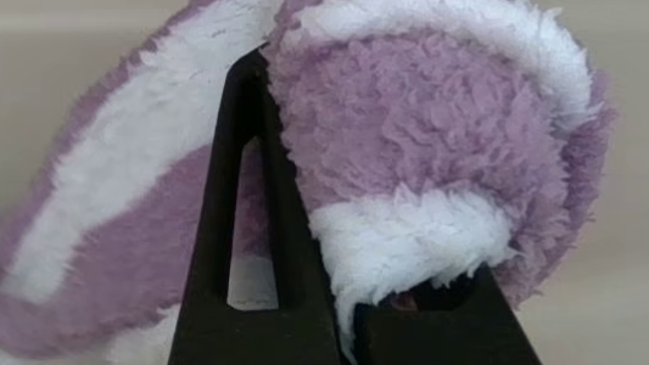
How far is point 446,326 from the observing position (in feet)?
0.280

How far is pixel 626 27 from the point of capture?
0.890 feet

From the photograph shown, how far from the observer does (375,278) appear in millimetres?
88

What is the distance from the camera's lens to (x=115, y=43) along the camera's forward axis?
10.08 inches

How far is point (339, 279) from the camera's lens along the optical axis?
3.50 inches
